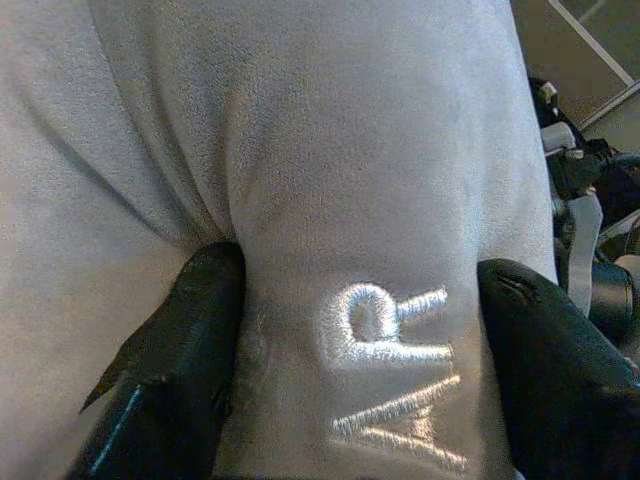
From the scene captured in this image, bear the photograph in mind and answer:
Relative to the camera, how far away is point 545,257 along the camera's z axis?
11.2cm

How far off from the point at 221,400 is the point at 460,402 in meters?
0.044

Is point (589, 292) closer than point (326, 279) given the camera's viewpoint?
No

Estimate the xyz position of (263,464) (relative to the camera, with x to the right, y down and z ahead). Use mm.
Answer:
(-11, 40, 74)

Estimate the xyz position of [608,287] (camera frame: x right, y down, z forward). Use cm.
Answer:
(13.3, 2.2, 19.1)

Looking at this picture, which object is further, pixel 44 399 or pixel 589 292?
pixel 589 292

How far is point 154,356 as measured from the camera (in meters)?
0.064

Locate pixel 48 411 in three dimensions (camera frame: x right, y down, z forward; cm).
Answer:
(-5.3, 3.3, 7.9)

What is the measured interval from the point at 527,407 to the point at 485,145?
5.5 cm

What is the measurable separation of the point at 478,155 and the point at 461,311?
0.116 ft

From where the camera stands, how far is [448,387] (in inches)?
2.88

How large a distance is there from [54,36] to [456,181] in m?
0.090

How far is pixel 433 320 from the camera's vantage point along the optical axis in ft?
0.246

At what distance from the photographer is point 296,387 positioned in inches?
2.87

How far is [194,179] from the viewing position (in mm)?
89

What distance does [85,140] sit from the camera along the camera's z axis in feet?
0.302

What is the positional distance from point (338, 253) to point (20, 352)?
2.65 inches

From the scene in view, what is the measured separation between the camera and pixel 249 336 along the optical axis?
3.27 inches

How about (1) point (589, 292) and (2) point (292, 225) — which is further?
(1) point (589, 292)

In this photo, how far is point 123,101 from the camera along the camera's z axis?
3.56 inches

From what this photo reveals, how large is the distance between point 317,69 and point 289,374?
5.5 centimetres
